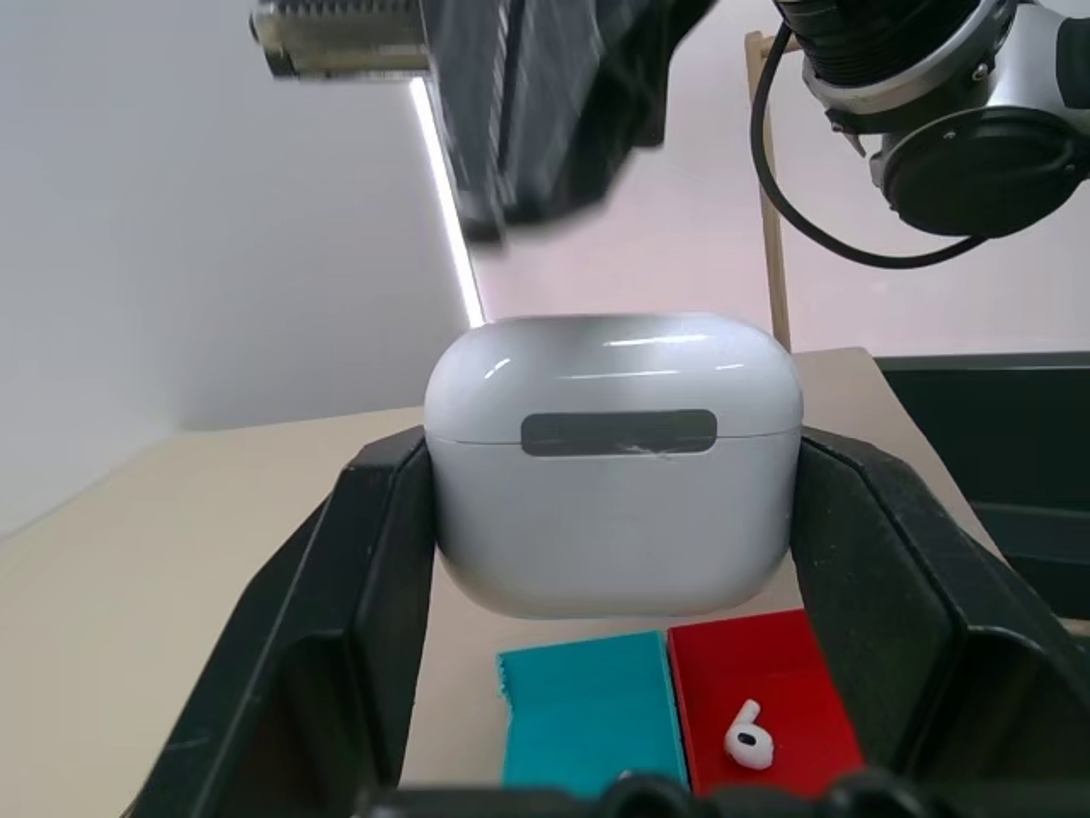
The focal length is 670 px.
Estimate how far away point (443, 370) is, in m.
0.088
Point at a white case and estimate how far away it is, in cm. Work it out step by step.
Position in the image: (615, 452)
Endpoints: (433, 466), (794, 466)
Size in pixels = 794 - 433 = 361 px
True size ~ 4.8 cm
Distance from the camera = focal length * true size / size in pixels = 670 * 4.8 / 361 = 8.9 cm
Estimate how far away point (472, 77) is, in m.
0.068
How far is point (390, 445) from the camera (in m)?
0.094
